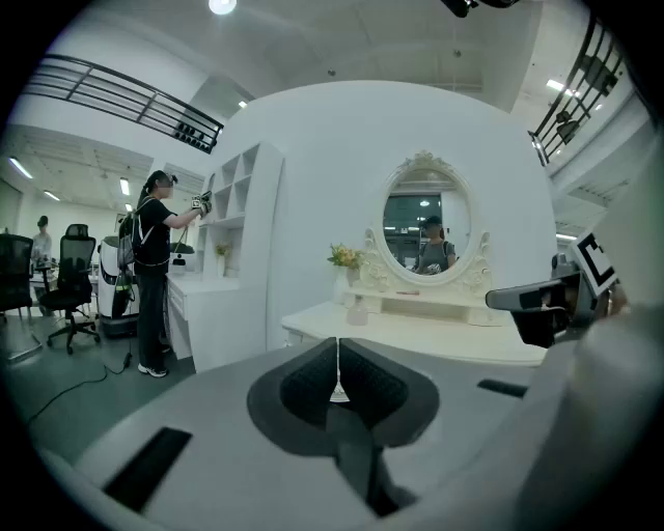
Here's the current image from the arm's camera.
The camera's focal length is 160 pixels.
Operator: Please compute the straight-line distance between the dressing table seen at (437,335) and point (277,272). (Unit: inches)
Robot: 40.8 inches
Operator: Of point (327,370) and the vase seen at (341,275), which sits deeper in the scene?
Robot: the vase seen at (341,275)
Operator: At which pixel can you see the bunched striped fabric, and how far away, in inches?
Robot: No bunched striped fabric in view, so I can't say.
